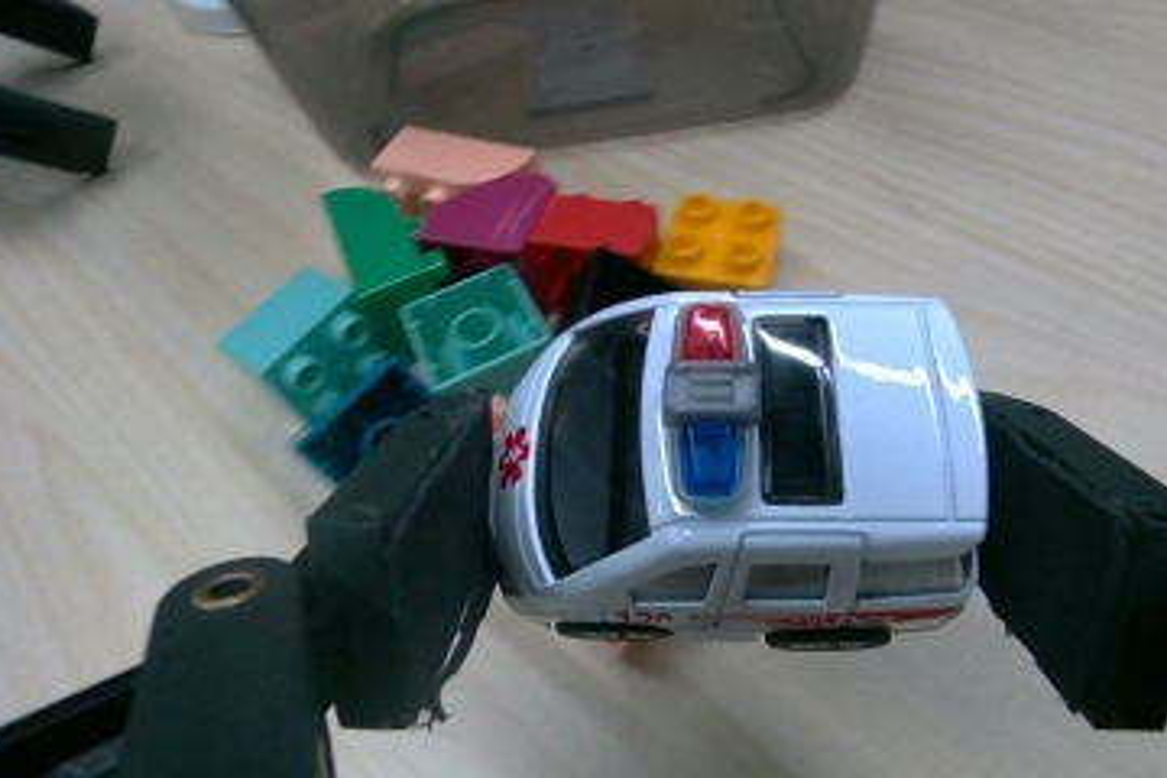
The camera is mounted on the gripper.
**Give your best guess for how wide the small white toy ambulance is. Reply in plain English.**
Just about 0.057m.

**Find the depth of the small white toy ambulance. Reply in plain English.**
Close to 0.075m.

